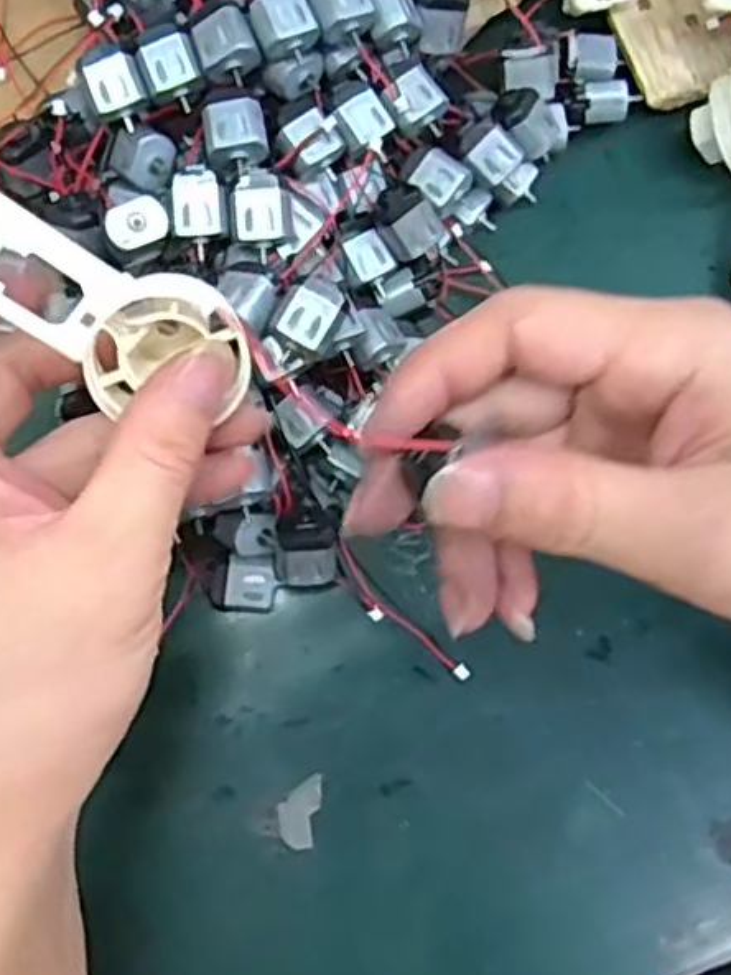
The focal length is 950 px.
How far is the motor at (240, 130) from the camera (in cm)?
30.8
